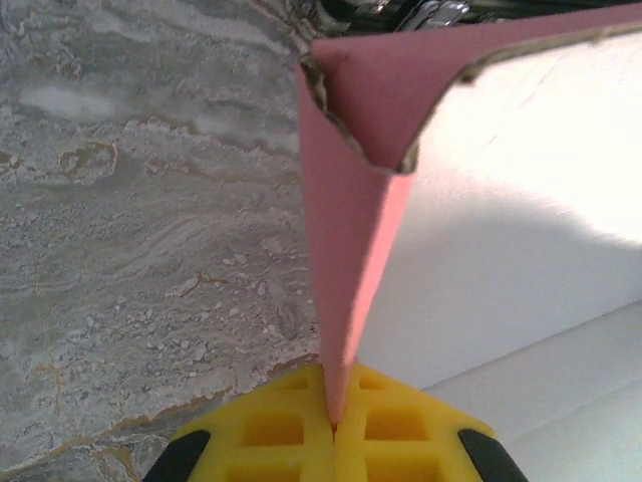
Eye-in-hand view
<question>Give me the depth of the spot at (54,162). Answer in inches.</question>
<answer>6.3 in.</answer>
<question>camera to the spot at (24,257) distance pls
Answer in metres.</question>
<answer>0.153 m.</answer>
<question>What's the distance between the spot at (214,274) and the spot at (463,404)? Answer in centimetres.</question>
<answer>11.8 cm.</answer>
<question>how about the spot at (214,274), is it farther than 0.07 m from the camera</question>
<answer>Yes.</answer>
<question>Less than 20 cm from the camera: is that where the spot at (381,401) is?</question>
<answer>Yes.</answer>
